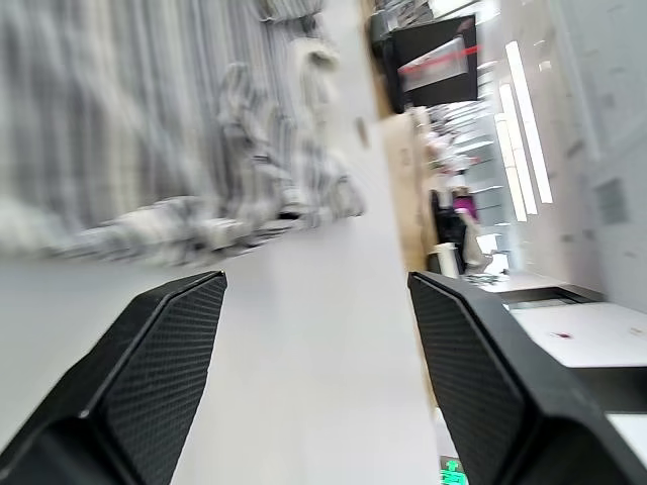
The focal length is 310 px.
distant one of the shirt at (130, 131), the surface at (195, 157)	surface at (195, 157)
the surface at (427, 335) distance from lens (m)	0.091
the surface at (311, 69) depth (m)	0.301
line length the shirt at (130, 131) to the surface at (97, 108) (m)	0.013
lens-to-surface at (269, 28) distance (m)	0.247
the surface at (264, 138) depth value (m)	0.201
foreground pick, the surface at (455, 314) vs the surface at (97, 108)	surface at (455, 314)
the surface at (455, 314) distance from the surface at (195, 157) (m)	0.145
